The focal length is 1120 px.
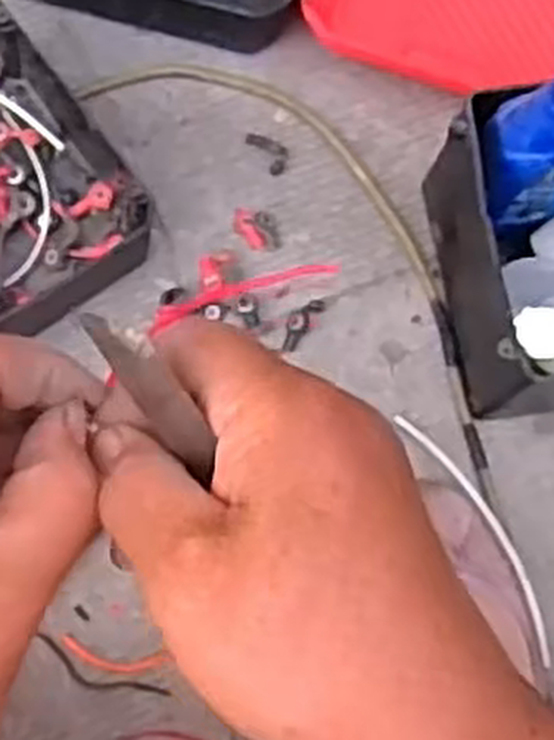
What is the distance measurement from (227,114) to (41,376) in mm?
599

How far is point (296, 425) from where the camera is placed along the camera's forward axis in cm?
25.4

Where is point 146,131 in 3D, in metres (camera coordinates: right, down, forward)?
(-0.099, -0.181, 0.837)

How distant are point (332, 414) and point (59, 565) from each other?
0.073 metres

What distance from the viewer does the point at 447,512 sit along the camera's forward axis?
74.4 cm

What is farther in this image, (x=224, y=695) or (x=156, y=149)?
(x=156, y=149)

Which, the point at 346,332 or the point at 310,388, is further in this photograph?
the point at 346,332

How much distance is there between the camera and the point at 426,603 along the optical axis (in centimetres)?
24.1

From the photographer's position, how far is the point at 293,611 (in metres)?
0.235

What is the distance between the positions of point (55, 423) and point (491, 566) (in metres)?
0.504

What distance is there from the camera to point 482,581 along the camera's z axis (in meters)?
0.726

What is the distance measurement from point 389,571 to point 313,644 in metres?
0.023

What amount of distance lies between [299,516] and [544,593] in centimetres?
58.4

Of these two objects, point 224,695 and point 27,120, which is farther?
point 27,120

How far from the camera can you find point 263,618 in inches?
9.26

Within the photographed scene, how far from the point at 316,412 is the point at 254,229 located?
1.866 ft

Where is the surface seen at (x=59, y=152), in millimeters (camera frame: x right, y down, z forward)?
(-159, -159, 800)

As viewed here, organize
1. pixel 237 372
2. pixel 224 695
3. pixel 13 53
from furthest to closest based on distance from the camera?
pixel 13 53 > pixel 237 372 > pixel 224 695

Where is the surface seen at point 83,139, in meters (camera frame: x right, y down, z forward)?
(-0.139, -0.166, 0.789)

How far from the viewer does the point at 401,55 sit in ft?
2.738

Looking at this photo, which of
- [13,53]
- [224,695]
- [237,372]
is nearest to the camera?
[224,695]

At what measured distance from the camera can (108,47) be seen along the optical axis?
0.861 meters

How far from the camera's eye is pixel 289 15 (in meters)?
0.839
